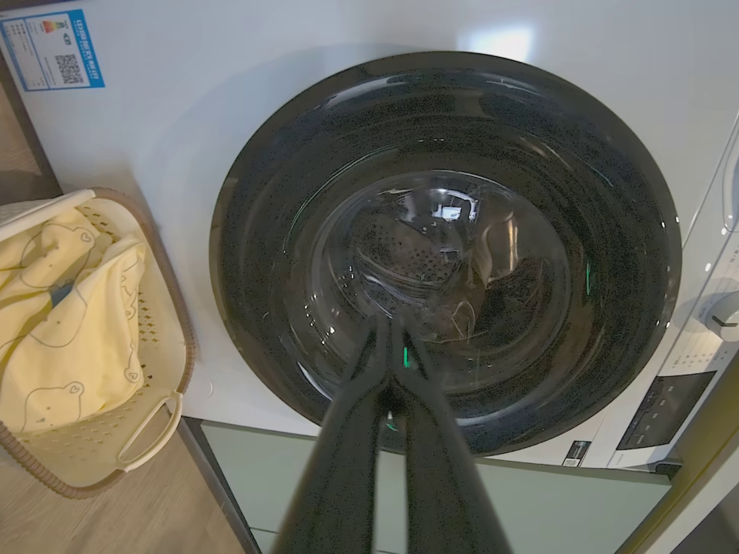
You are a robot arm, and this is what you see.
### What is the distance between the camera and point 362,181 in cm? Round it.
Roughly 37 centimetres.

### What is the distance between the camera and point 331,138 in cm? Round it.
Roughly 33 centimetres.

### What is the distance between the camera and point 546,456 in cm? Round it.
Roughly 53 centimetres.

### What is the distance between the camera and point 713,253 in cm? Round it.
Roughly 33 centimetres.

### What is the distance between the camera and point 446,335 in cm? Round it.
Roughly 48 centimetres.

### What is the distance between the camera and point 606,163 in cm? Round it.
Roughly 29 centimetres.

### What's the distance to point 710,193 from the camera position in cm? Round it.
Roughly 31 centimetres.

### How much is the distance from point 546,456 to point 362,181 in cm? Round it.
Roughly 47 centimetres.

